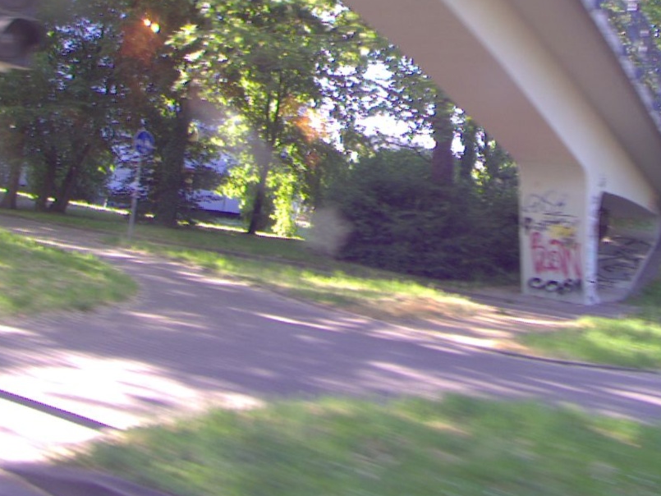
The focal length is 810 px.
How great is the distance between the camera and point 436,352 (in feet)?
33.3

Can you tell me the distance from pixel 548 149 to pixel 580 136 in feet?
2.77

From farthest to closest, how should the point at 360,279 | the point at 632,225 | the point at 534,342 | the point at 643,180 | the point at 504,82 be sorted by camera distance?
the point at 632,225, the point at 643,180, the point at 360,279, the point at 504,82, the point at 534,342

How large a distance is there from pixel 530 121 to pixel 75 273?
8235mm

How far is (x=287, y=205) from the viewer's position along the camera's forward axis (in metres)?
39.0

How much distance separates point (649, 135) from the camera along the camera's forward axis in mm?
18354

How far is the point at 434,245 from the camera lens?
21.2 m

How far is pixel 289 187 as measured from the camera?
39080mm

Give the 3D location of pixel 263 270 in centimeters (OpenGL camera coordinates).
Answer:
(-142, -49, -1823)

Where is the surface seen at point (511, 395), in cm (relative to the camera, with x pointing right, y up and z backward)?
(176, -136, -767)

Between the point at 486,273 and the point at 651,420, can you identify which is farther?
the point at 486,273

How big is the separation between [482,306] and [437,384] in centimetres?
856

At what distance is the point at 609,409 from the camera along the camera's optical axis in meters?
6.75

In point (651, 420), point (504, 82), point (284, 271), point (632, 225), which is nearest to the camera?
point (651, 420)

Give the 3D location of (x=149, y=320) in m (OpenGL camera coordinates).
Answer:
(-2.21, -0.87, -10.41)

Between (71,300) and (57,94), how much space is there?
21489 millimetres

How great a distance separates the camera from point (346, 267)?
21309 mm

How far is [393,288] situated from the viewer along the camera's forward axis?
653 inches

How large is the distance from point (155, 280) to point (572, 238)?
918cm

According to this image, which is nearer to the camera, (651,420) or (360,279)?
(651,420)

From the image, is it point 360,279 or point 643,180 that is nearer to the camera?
point 360,279

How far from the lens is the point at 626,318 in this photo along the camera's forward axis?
1717 cm

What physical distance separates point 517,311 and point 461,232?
18.6 ft
